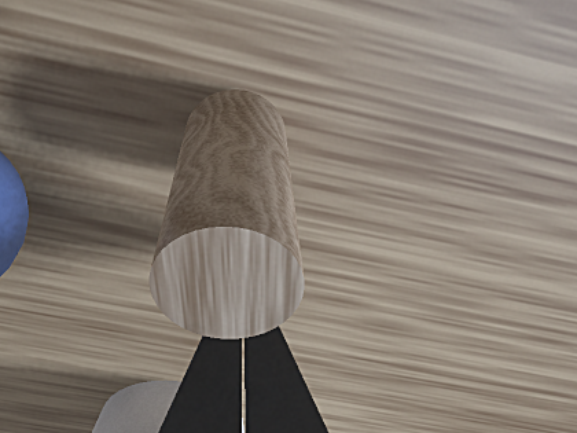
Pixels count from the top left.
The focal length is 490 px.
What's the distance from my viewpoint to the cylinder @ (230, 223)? approximately 2.8 inches
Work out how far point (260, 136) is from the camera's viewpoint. approximately 3.8 inches
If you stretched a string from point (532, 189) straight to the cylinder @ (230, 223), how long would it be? approximately 3.8 inches
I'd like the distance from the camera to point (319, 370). approximately 7.0 inches
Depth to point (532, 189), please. approximately 5.3 inches
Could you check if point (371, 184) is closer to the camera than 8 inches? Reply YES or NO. YES
